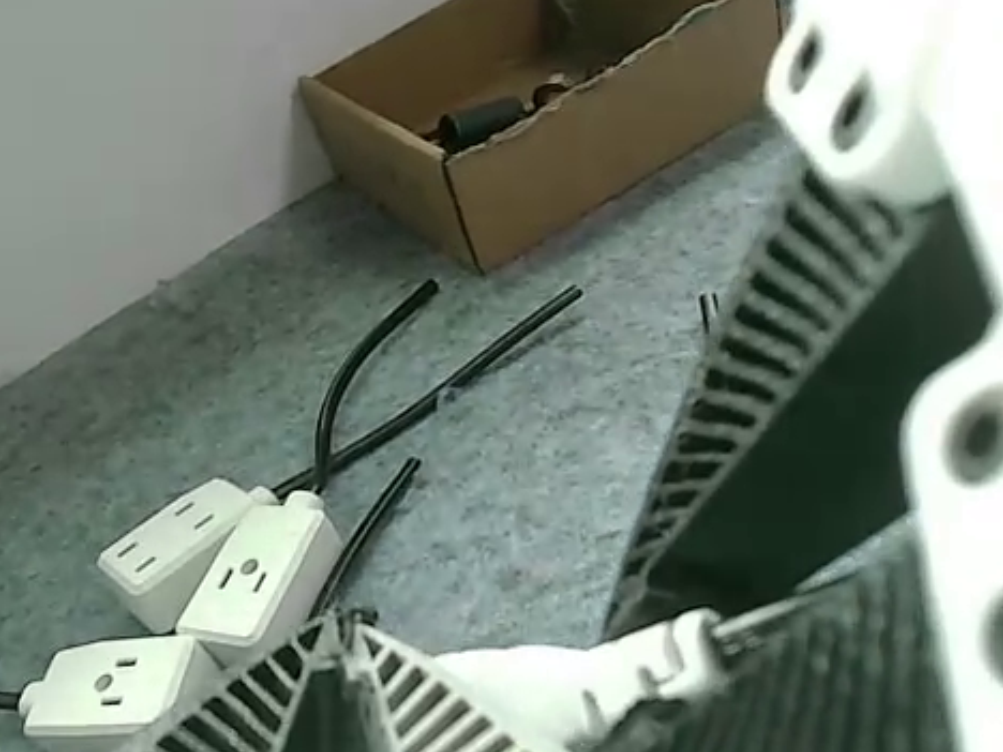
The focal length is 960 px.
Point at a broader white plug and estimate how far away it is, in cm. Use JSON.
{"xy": [101, 690], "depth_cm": 25.9}
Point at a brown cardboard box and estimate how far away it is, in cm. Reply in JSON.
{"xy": [701, 33], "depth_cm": 35.4}
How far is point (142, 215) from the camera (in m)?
0.451
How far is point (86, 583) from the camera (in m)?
0.324
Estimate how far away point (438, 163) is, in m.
0.343
